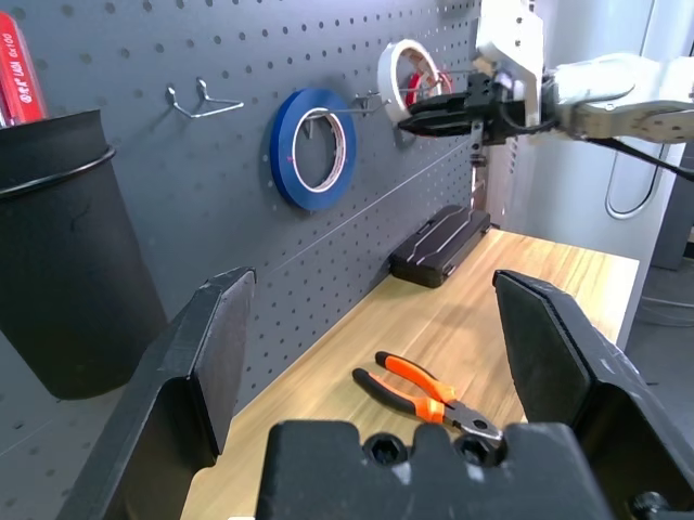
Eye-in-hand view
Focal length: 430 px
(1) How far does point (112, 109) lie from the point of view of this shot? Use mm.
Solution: 269
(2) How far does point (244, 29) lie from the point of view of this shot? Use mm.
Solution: 333
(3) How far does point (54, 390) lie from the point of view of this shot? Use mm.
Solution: 205
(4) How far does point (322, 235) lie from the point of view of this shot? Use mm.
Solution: 474
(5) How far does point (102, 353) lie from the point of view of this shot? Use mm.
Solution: 193
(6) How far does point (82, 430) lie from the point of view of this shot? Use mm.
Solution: 302
